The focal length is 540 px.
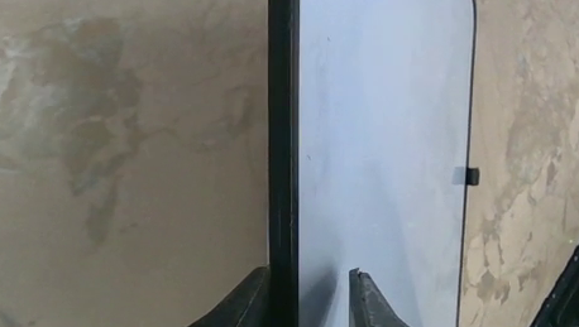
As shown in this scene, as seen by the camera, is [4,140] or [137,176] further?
[137,176]

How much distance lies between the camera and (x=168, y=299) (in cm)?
31.5

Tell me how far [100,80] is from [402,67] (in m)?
0.158

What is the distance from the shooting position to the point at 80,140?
285 millimetres

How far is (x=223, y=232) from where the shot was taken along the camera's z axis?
1.076 ft

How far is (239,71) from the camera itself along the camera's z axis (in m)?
0.325

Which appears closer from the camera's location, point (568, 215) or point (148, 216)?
point (148, 216)

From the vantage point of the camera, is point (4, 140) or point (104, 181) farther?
point (104, 181)

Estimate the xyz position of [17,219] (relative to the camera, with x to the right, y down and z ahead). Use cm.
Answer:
(-13.1, 2.7, 27.3)

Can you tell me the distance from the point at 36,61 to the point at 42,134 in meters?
0.035

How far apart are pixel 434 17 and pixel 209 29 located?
12.7 centimetres

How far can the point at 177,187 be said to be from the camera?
0.312m

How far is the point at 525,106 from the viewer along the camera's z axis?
1.513 feet

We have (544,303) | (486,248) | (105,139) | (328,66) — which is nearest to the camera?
(328,66)

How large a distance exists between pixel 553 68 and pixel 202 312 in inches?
14.65

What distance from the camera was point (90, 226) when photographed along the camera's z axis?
29.0 cm

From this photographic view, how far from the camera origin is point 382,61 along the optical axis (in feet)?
0.628

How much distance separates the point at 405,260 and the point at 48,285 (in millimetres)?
181

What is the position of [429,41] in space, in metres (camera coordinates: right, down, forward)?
(0.064, -0.056, 0.247)

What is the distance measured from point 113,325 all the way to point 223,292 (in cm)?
6.4

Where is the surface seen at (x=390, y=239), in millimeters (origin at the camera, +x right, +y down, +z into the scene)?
(39, 29, 205)

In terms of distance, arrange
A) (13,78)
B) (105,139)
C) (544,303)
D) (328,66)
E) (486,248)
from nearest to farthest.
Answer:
1. (328,66)
2. (13,78)
3. (105,139)
4. (486,248)
5. (544,303)

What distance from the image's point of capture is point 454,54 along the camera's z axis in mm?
292
